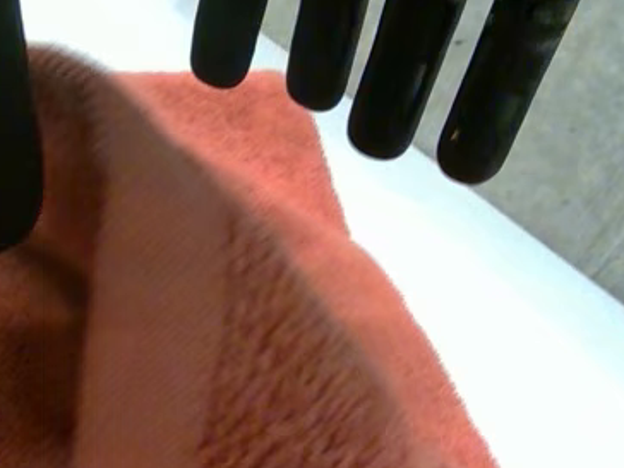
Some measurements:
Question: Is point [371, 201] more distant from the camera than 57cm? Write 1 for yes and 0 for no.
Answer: 0

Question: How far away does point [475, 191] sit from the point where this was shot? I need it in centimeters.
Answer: 61.4cm

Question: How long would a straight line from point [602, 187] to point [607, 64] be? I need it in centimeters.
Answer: 9.8cm

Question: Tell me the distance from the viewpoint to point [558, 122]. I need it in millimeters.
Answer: 576mm

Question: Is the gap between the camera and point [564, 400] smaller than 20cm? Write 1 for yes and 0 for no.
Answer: 0

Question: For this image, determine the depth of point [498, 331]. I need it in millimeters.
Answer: 351mm

